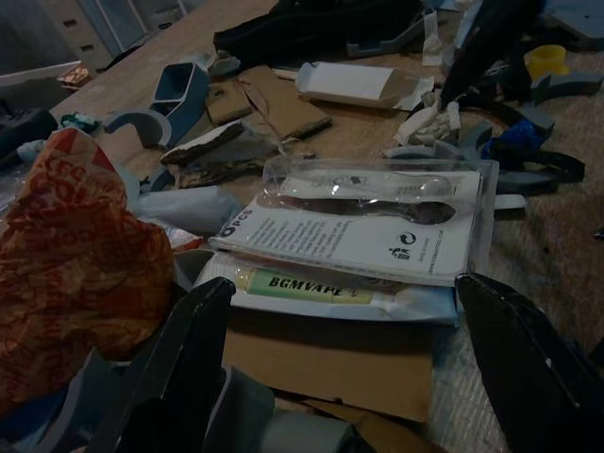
<question>What distance separates the yellow-green label at (305, 284) from the camera?
A. 18.7 cm
B. 10.3 cm</question>
<answer>A.</answer>
<question>I want to know how far the spot at (428, 68) is from the camera.
A. 35.5 cm
B. 61.8 cm</question>
<answer>A.</answer>
<question>Guess how far the spot at (371, 224) is from the lens.
A. 33.1 cm
B. 20.6 cm
C. 12.8 cm</question>
<answer>B.</answer>
